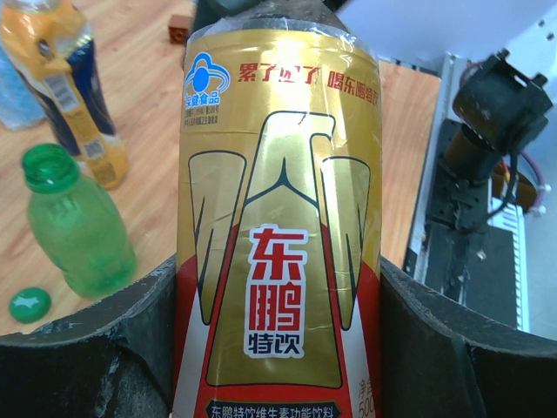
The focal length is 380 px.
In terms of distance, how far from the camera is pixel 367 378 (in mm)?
97

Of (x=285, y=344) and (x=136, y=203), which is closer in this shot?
(x=285, y=344)

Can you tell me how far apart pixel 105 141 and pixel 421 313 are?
1.181ft

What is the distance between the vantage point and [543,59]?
0.354m

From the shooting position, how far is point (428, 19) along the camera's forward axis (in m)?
0.660

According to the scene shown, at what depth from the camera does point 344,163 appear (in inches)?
3.80

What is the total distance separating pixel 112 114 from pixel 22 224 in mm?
183

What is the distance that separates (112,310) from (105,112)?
0.329 metres

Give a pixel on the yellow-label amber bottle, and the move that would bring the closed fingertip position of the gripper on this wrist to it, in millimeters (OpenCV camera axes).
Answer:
[67,87], offset (-178, -120, 167)

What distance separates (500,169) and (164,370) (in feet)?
1.753

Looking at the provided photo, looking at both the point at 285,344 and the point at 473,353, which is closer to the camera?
the point at 473,353

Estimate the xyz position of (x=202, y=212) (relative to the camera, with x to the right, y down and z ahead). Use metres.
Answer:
(-0.020, 0.001, 0.098)

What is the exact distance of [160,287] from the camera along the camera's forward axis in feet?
0.328

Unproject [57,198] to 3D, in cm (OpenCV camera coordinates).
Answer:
(-14.1, -0.7, 24.2)

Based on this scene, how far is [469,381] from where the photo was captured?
6.2cm

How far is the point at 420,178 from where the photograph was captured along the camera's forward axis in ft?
1.596

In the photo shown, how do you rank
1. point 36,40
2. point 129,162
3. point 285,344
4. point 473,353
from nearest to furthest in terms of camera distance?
point 473,353, point 285,344, point 36,40, point 129,162

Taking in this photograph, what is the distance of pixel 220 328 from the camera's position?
0.091 metres
